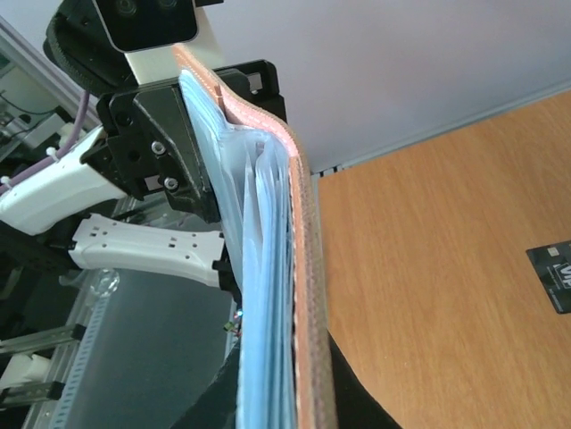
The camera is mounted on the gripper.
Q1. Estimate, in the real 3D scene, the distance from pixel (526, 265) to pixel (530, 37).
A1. 373 millimetres

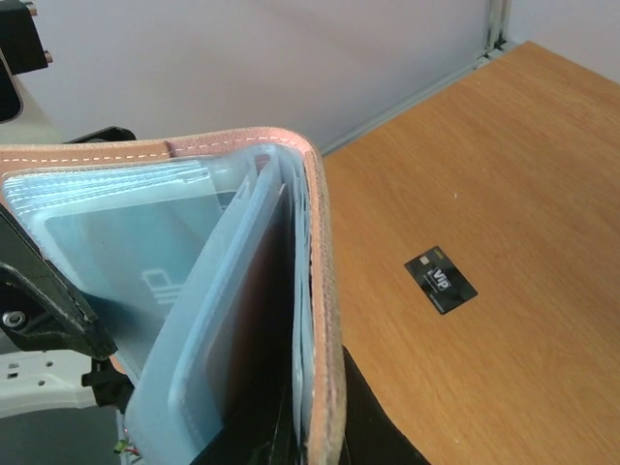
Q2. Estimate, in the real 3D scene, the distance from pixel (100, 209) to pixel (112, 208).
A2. 3 millimetres

